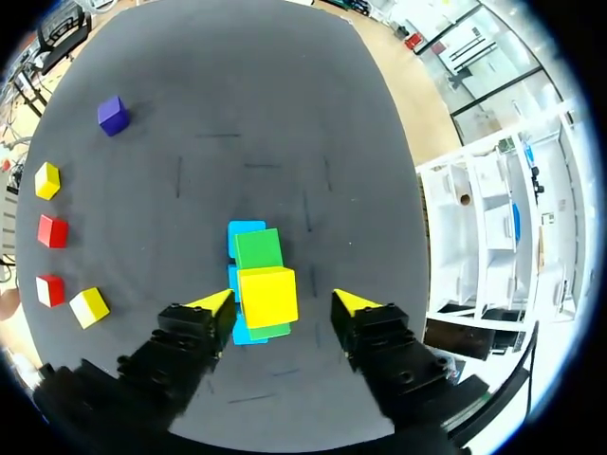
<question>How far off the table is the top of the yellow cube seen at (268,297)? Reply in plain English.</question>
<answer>It reaches 8.8 centimetres.</answer>
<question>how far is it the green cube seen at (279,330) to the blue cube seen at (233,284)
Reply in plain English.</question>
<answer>My estimate is 5.4 centimetres.</answer>
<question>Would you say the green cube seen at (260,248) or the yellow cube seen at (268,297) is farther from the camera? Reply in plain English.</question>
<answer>I think the green cube.</answer>
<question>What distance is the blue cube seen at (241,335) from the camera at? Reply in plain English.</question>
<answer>14.4 centimetres, roughly.</answer>
